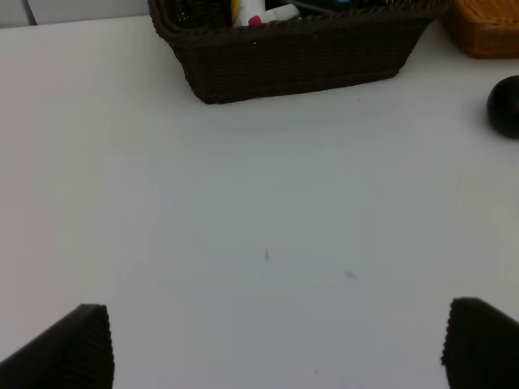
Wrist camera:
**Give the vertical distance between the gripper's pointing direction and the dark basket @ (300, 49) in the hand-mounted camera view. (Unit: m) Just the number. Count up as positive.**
0.019

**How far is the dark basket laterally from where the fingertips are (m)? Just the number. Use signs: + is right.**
0.035

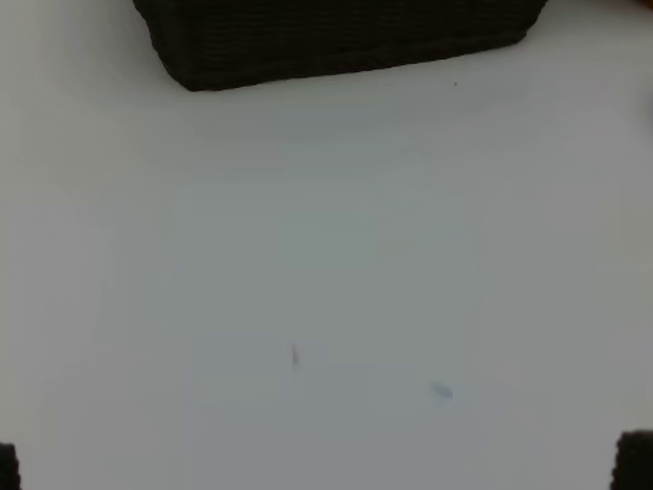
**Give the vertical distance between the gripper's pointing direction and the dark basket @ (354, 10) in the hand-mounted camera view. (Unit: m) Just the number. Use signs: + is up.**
0.009

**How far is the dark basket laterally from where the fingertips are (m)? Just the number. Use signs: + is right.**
0.036

